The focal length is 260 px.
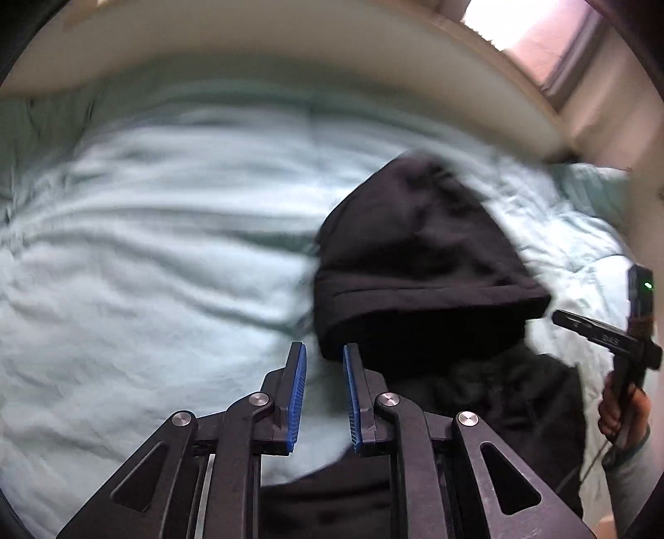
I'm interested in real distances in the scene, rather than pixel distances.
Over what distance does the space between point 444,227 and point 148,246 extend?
228 millimetres

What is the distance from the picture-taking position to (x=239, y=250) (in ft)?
0.61

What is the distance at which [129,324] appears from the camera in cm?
13.3

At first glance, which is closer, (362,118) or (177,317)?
(177,317)

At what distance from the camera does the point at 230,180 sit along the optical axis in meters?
0.21

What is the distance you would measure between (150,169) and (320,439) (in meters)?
0.27

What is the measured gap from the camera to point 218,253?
178mm

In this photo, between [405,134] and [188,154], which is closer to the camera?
[188,154]

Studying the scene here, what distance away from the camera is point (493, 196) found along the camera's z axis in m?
0.38

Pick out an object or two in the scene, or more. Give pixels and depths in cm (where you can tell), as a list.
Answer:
- window (527, 25)
- black hoodie (419, 257): 16.4 cm
- cream headboard (257, 45)
- pale blue quilt (145, 257): 15.6 cm

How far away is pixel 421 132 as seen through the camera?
342mm

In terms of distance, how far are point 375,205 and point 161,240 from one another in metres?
0.16

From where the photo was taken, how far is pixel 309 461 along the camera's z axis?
139 mm

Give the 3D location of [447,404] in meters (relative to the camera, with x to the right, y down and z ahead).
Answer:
(0.088, 0.090, 0.159)

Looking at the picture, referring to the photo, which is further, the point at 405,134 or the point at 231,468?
the point at 405,134

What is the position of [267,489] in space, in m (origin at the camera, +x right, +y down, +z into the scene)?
(-0.038, 0.130, 0.120)

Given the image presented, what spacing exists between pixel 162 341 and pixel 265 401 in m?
0.11

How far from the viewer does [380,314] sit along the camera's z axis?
0.14 m
